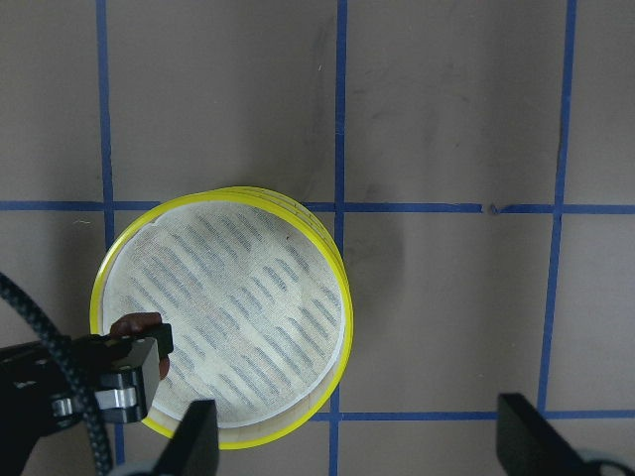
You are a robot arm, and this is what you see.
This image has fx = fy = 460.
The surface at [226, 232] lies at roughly 40 centimeters from the camera.
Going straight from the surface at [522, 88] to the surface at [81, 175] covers 47 centimeters.
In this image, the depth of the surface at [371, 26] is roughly 47 centimeters.
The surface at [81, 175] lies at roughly 48 centimeters from the camera.
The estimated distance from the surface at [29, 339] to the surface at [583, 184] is 63 centimeters.
